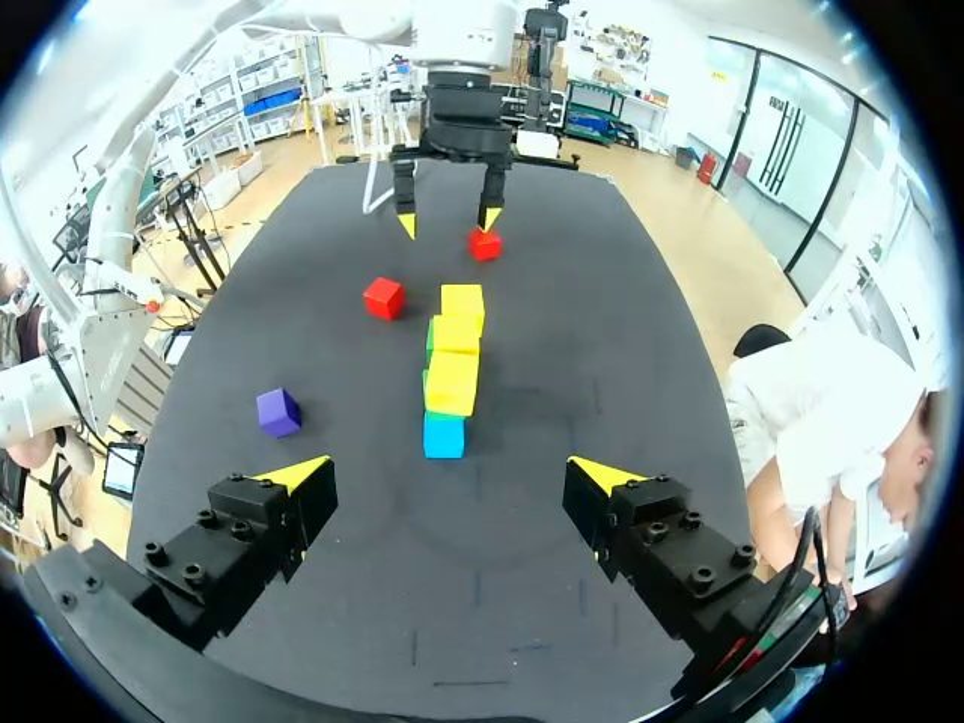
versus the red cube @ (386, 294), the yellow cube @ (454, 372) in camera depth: closer
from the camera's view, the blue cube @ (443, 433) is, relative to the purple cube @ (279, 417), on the right.
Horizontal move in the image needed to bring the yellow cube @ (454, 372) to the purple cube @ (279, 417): left.
